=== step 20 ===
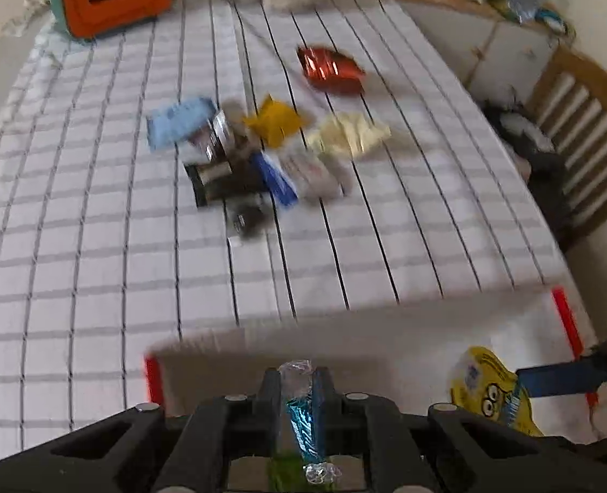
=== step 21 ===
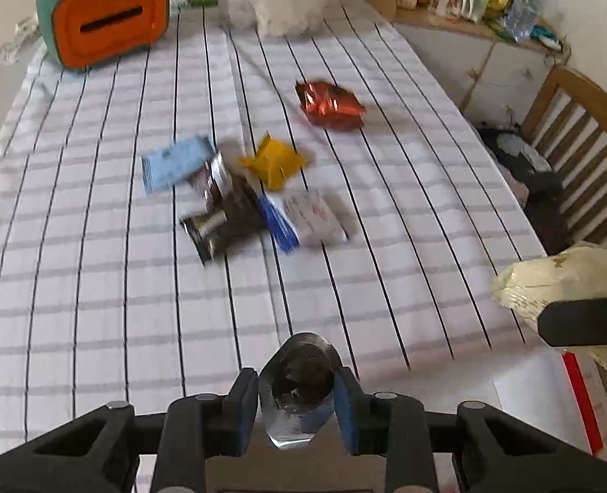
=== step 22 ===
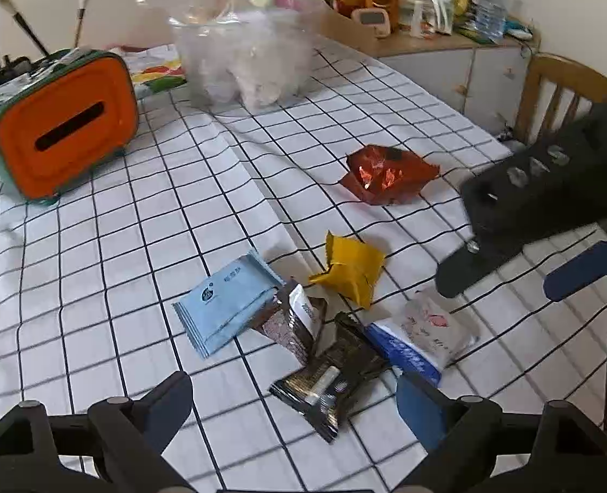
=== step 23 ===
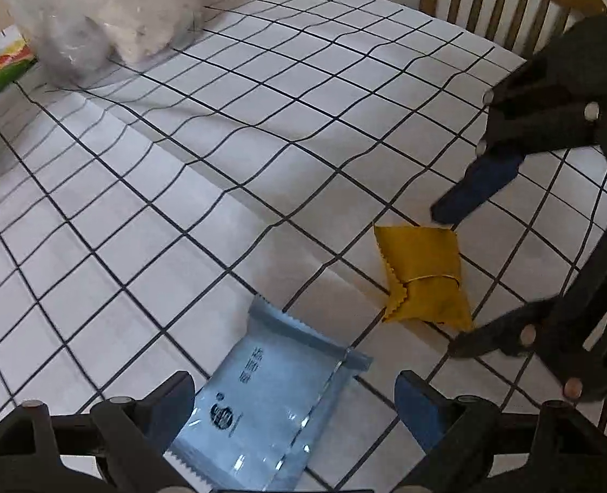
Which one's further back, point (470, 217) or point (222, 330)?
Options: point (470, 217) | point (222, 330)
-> point (470, 217)
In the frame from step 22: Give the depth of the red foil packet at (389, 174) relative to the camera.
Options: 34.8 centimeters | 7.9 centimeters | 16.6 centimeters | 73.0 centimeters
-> 34.8 centimeters
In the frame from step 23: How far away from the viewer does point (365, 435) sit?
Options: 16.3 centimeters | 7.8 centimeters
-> 16.3 centimeters
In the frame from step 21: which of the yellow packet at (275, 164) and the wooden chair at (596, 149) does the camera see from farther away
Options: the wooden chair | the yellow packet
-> the wooden chair
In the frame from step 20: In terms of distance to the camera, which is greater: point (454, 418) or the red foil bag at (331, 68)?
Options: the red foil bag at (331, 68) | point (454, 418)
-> the red foil bag at (331, 68)
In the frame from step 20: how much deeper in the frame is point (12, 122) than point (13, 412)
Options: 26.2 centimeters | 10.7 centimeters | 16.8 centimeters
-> 16.8 centimeters
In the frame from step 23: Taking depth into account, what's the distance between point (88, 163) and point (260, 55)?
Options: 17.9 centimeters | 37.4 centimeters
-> 17.9 centimeters
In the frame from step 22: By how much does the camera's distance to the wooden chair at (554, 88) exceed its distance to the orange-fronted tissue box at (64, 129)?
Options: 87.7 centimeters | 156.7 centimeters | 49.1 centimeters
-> 49.1 centimeters
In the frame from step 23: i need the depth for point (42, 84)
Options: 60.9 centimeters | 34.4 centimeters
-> 34.4 centimeters
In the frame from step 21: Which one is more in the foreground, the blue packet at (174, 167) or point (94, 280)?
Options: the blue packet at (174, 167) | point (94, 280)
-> point (94, 280)
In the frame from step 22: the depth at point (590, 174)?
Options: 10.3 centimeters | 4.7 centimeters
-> 10.3 centimeters
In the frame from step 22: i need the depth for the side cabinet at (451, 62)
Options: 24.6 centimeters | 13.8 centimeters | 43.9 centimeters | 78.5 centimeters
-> 78.5 centimeters
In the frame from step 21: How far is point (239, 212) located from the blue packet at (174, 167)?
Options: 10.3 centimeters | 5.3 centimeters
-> 10.3 centimeters
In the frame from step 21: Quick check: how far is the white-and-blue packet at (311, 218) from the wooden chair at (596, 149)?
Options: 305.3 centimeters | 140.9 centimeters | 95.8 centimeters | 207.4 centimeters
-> 95.8 centimeters
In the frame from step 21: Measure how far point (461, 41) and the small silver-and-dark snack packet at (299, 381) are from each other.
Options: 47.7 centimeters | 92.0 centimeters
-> 92.0 centimeters
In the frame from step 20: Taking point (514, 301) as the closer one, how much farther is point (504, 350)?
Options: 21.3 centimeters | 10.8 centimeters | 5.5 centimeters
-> 5.5 centimeters
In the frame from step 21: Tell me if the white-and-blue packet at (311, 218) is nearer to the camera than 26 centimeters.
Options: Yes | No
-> No
